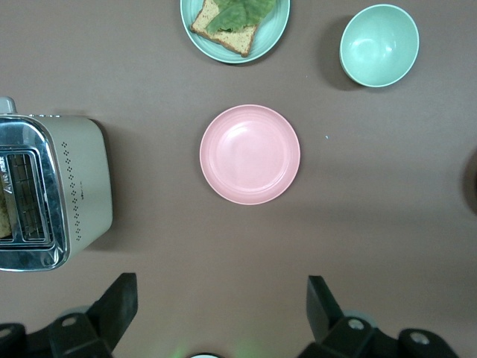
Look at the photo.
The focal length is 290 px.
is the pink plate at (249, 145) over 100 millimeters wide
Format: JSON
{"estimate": true}
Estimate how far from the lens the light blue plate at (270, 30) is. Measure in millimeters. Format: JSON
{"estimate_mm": 532}
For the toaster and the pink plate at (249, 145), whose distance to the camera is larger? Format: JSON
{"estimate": "pink plate"}
